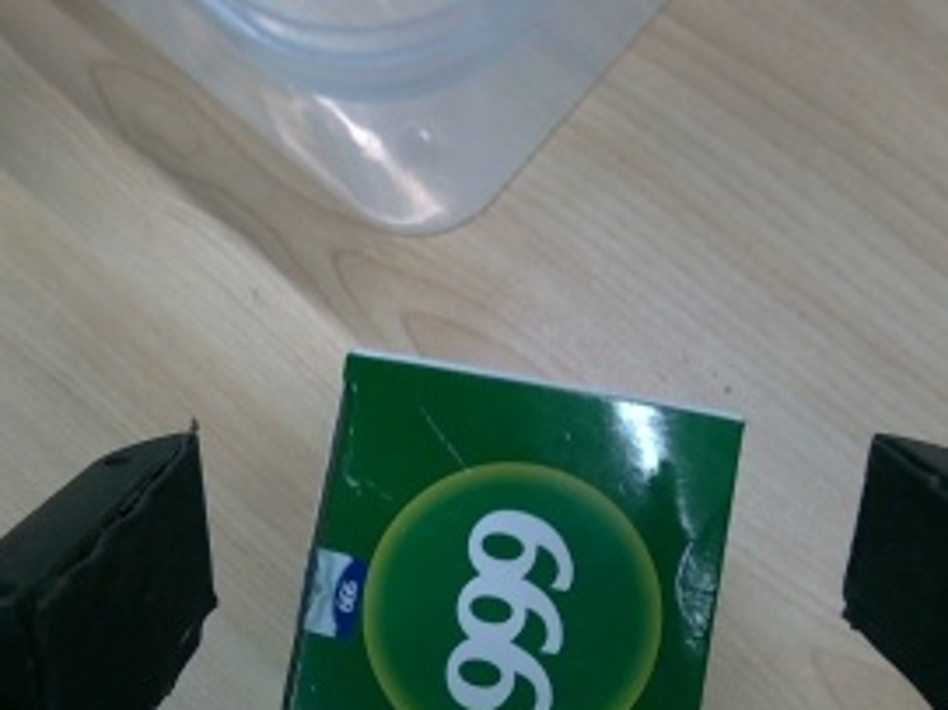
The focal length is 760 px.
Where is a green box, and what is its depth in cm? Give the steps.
Pixel: (501, 652)
Opposite edges: (308, 579), (704, 650)
Size in the image = √((704 - 308)² + (650 - 579)²) = 402 px
True size ≈ 7.2 cm
Depth = focal length · true size / size in the image = 760 · 7.2 / 402 = 13.6 cm
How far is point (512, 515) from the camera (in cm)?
13.8
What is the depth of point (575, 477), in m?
0.138
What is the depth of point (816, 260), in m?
0.218
